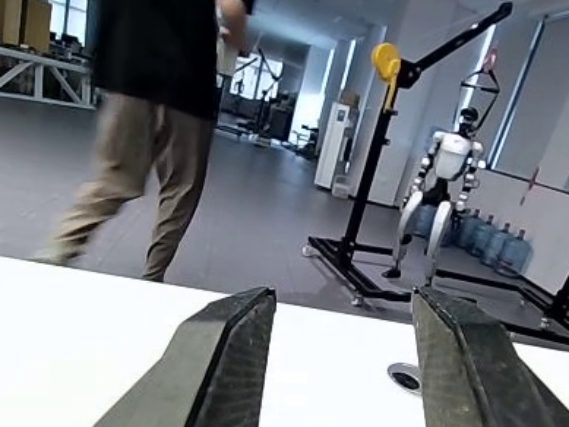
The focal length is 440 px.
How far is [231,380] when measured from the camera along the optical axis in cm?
7.0

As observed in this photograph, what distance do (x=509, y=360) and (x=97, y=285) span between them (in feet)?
1.532

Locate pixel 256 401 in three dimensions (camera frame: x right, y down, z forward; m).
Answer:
(-0.005, 0.035, 0.081)

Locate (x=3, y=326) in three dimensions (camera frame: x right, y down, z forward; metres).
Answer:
(-0.215, 0.090, 0.375)

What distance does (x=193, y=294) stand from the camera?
0.494m

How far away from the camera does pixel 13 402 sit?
0.298 metres

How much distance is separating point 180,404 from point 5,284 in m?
0.443

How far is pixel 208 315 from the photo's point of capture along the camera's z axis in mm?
78

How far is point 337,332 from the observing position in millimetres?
477

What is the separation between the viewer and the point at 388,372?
1.369 feet

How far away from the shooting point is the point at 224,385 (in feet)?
0.219

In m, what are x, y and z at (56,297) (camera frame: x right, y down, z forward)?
(-0.203, 0.078, 0.433)

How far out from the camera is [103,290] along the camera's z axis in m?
0.464

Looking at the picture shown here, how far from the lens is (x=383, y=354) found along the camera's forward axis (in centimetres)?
44.9
